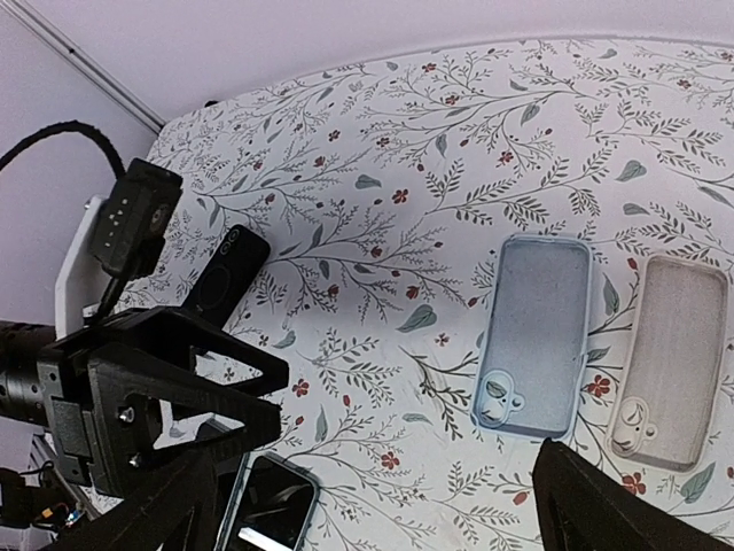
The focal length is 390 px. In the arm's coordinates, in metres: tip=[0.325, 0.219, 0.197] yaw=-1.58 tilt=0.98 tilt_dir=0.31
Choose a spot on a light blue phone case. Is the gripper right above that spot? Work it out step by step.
Light blue phone case: at (533, 349)
Where the gripper would land: (489, 456)
Offset right in the image ≈ 0.040 m
Offset up in the image ≈ 0.073 m
Image right, in the arm's axes = (cos(yaw), sin(yaw)) = (cos(-1.58), sin(-1.58)) = (-0.009, -1.000)
Image up, in the arm's axes = (-sin(yaw), cos(yaw)) = (1.000, -0.009)
Move = offset right × image right + offset up × image up = 0.040 × (-0.009, -1.000) + 0.073 × (1.000, -0.009) = (0.073, -0.041) m
Goal = tip + move = (0.325, 0.219) + (0.073, -0.041) = (0.398, 0.178) m
Distance to move = √(0.073² + (-0.041)²) = 0.084 m
Lined up (within 0.02 m)? 0.084 ≥ 0.02, so no
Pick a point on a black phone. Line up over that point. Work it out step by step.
Black phone: at (273, 496)
Where the gripper would land: (489, 456)
Offset right in the image ≈ -0.181 m
Offset up in the image ≈ -0.032 m
Image right, in the arm's axes = (cos(yaw), sin(yaw)) = (cos(-1.58), sin(-1.58)) = (-0.009, -1.000)
Image up, in the arm's axes = (-sin(yaw), cos(yaw)) = (1.000, -0.009)
Move = offset right × image right + offset up × image up = -0.181 × (-0.009, -1.000) + (-0.032) × (1.000, -0.009) = (-0.030, 0.181) m
Goal = tip + move = (0.325, 0.219) + (-0.030, 0.181) = (0.295, 0.400) m
Distance to move = √((-0.030)² + 0.181²) = 0.183 m
Lined up before moving (within 0.02 m)? 0.183 ≥ 0.02, so no
